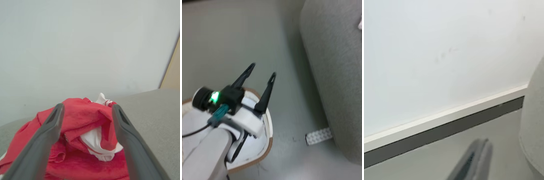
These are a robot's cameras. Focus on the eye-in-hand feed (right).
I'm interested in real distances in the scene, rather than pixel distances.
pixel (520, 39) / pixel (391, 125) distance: 34.1 cm.
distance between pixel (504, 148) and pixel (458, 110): 13.6 cm.
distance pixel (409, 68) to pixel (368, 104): 9.7 cm.
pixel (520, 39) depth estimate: 70.2 cm.
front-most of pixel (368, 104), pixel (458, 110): Pixel (368, 104).
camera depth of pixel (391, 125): 64.8 cm.
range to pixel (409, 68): 60.6 cm.
